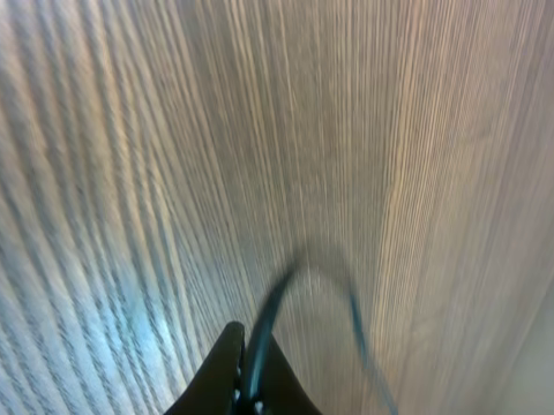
* **camera range to the spot at pixel (286, 67):** 14.0 cm
* **the spot at pixel (22, 150) camera range:** 9.8 cm
* **the spot at pixel (275, 292) camera depth:** 19.1 cm
